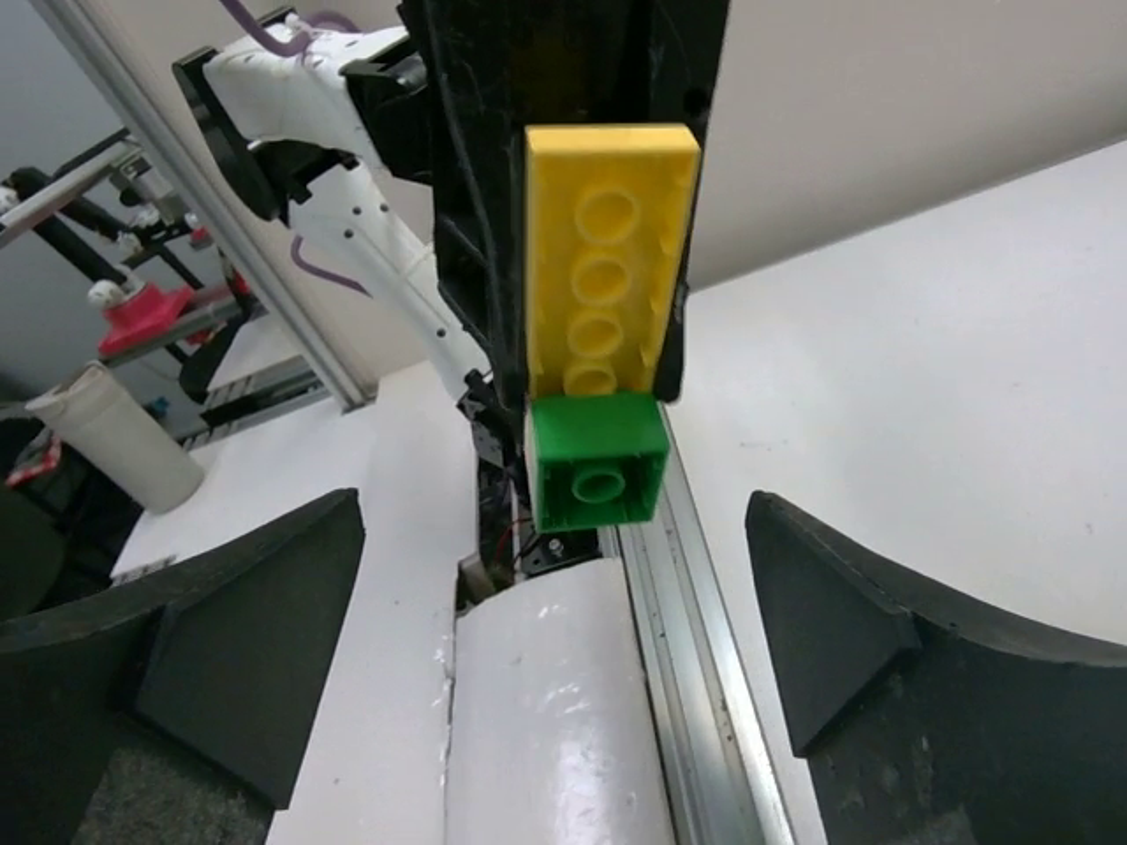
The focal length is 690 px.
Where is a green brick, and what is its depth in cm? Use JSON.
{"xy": [596, 449], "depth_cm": 15.5}
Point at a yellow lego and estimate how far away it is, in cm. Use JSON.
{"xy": [608, 189], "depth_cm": 12.9}
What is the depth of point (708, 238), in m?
0.822
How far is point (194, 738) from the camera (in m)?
0.086
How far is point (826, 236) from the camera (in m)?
0.832
